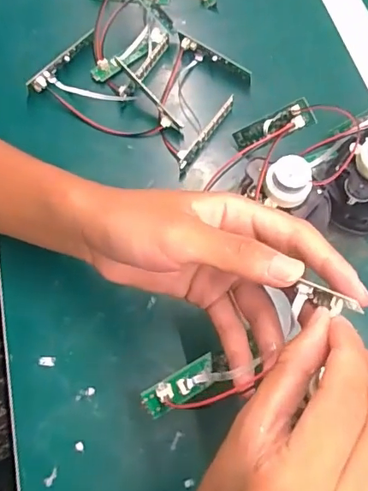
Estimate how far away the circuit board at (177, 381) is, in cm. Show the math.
Edge pixels: (144, 407), (213, 366)
True span ≈ 4.7 cm
Apparent span = √((213 − 144)² + (407 − 366)²) = 80 px
Focal length ≈ 490 px
Distance = focal length × true span / apparent span = 490 × 4.7 / 80 = 28.8 cm
